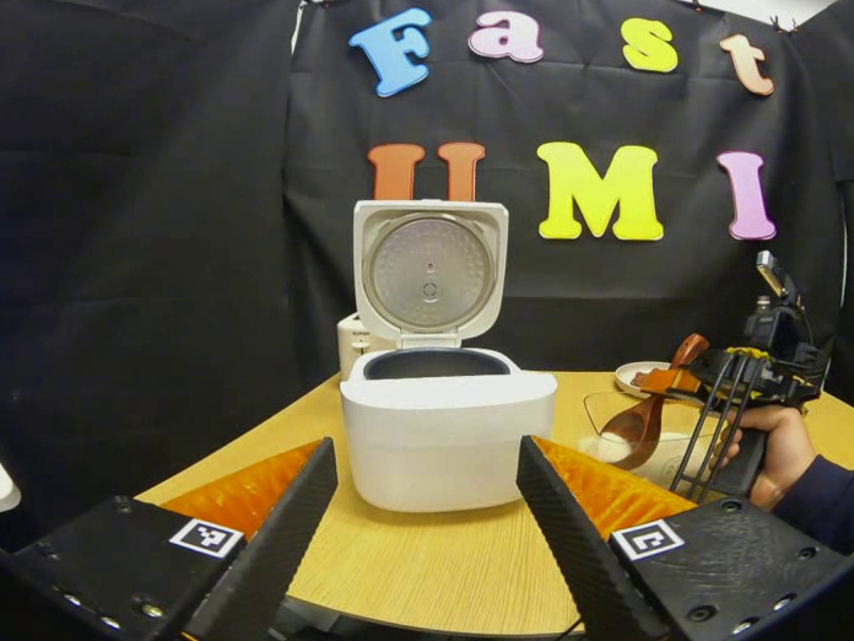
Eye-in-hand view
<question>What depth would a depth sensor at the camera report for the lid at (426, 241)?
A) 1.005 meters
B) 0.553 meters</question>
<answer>B)</answer>
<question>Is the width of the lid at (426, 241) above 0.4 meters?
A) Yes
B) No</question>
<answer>B)</answer>
